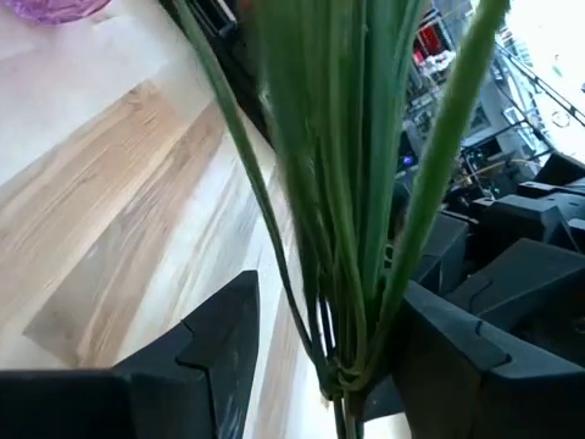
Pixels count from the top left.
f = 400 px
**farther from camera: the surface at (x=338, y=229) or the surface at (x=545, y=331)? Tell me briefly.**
I think the surface at (x=545, y=331).

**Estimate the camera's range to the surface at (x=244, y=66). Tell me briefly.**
Around 359 mm.

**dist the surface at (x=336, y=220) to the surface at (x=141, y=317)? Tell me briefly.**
About 144 mm, straight-line.

